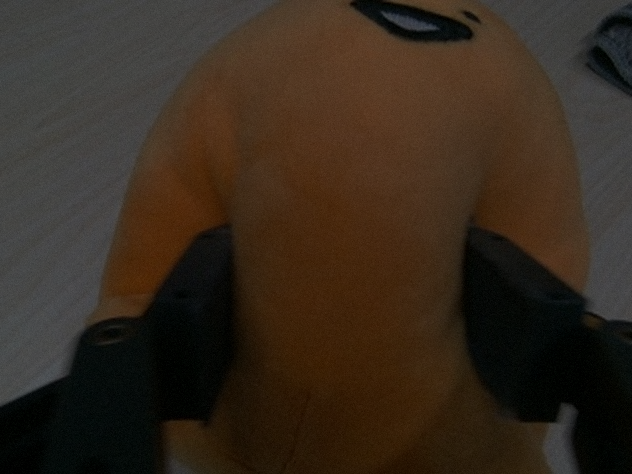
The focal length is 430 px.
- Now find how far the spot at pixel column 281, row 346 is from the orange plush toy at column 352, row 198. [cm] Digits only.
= 3.3
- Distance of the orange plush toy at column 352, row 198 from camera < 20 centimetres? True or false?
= True
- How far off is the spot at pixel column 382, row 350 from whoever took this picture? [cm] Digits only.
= 8.4
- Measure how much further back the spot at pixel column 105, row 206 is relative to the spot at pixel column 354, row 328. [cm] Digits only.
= 10.0
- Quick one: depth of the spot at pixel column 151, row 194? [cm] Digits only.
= 10.3
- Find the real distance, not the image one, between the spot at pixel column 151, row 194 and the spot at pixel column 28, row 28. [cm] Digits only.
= 22.3
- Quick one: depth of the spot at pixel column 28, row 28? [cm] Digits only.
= 24.7
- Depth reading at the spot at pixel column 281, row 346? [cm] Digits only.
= 8.6
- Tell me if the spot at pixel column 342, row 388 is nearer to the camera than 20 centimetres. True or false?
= True
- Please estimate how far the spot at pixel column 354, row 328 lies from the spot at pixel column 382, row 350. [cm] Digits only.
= 0.7
